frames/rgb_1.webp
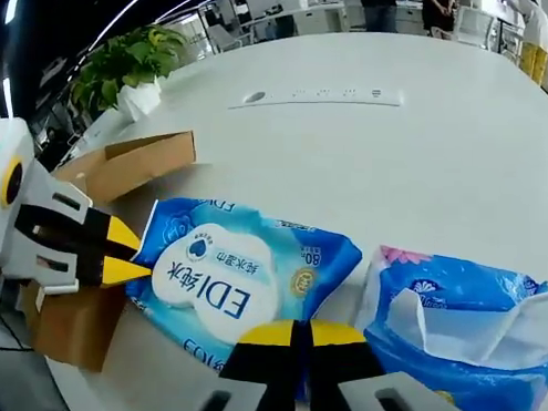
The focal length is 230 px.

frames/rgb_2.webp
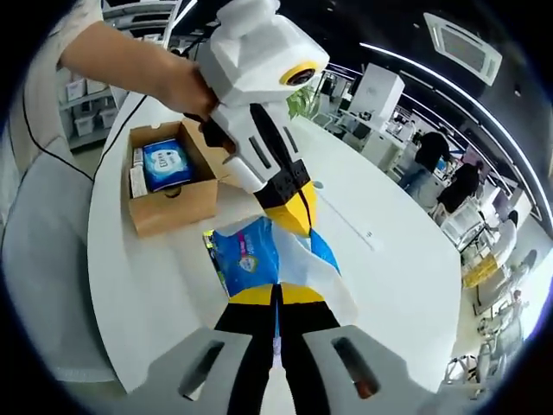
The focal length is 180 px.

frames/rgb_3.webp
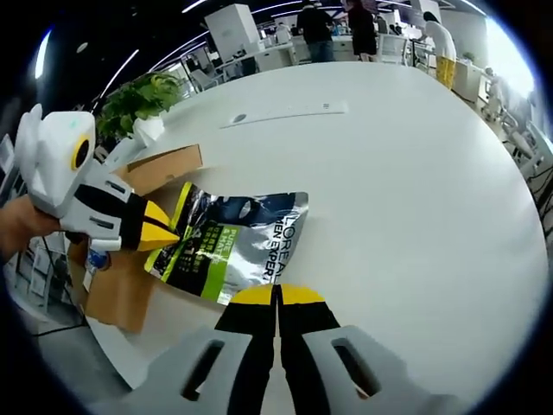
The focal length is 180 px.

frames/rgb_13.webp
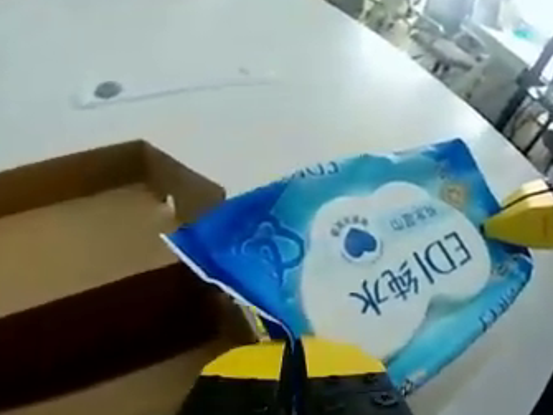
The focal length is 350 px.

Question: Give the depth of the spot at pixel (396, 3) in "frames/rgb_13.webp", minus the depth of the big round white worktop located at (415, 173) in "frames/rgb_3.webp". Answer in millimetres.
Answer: 3159 mm

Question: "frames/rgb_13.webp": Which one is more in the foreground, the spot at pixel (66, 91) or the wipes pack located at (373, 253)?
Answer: the wipes pack located at (373, 253)

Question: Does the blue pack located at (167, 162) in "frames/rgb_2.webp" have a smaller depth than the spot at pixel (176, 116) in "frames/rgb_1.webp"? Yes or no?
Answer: yes

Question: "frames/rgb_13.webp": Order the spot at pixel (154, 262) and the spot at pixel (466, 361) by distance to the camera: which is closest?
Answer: the spot at pixel (154, 262)

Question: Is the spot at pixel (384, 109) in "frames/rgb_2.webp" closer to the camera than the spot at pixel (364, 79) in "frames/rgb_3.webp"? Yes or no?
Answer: no

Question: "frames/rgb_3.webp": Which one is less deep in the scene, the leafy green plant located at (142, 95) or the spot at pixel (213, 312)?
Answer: the spot at pixel (213, 312)

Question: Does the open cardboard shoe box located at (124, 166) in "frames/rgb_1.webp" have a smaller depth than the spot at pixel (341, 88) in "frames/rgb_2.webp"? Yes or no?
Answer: yes

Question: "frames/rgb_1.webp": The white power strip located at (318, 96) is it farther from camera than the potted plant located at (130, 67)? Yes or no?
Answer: no

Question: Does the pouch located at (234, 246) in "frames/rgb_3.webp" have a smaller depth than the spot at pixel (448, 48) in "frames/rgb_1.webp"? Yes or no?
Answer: yes

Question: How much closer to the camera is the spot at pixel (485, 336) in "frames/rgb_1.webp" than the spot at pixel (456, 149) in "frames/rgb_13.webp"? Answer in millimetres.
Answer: 139 mm

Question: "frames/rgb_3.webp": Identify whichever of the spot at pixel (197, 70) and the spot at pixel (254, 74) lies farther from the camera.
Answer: the spot at pixel (197, 70)

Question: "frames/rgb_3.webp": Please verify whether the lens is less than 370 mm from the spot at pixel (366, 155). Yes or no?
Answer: yes

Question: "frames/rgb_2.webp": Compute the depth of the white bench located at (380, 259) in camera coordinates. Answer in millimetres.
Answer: 380 mm

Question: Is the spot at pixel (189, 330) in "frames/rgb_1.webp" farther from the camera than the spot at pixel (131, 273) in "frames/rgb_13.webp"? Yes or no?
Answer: no

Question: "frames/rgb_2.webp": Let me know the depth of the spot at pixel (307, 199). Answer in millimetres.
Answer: 158 mm

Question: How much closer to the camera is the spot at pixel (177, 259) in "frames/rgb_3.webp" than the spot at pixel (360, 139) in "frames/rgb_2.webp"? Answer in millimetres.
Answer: 3972 mm

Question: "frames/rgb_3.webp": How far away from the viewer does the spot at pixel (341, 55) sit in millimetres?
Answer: 1815 mm

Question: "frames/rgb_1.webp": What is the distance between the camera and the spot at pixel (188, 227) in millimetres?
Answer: 183 mm

